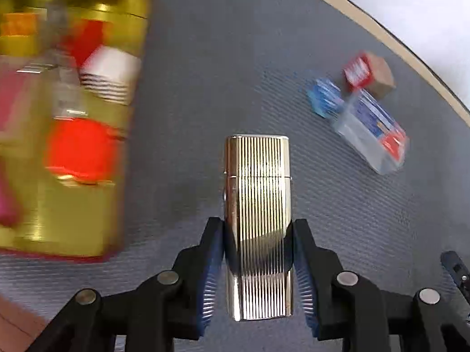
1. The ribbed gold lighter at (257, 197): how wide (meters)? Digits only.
0.027
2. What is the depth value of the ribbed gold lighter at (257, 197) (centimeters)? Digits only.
11.4
